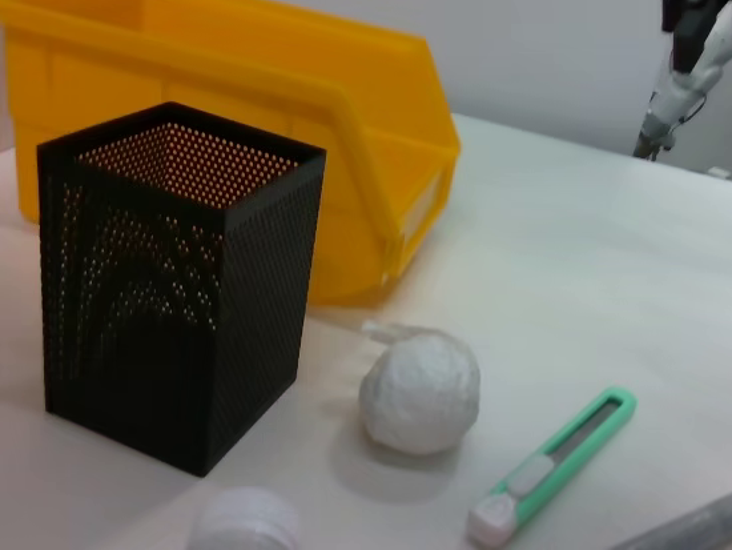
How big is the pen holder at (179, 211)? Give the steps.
True size ≈ 13.1 cm
Edge pixels: (142, 451), (188, 108)
Apparent size = √((188 − 142)² + (451 − 108)²) = 346 px
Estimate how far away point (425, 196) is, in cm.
43.6
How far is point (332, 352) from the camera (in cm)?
37.8
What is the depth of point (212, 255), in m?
0.26
